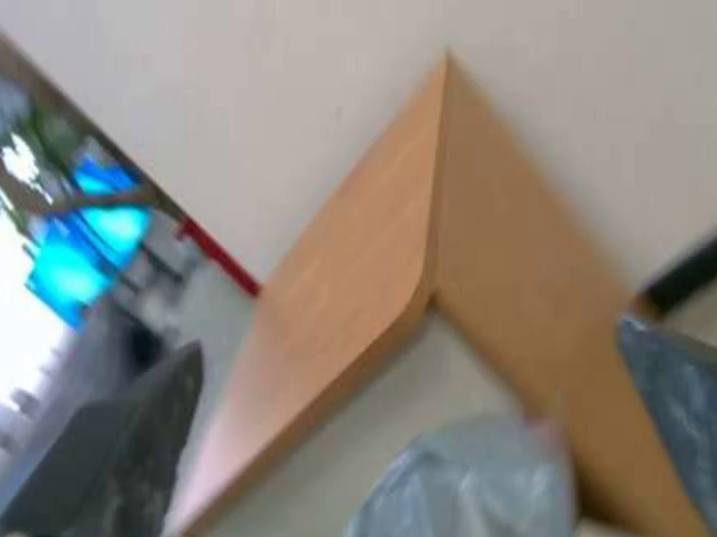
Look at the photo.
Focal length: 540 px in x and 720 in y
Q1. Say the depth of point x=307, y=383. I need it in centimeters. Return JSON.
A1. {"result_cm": 45.2}

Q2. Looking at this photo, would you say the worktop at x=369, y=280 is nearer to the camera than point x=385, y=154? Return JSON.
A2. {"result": true}

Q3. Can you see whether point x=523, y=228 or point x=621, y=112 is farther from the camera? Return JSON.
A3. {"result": "point x=621, y=112"}

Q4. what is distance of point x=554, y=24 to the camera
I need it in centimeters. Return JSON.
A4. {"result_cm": 60.5}

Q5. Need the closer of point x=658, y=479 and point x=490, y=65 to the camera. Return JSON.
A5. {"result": "point x=658, y=479"}

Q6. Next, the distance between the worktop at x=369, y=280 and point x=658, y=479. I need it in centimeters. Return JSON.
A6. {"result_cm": 31.1}

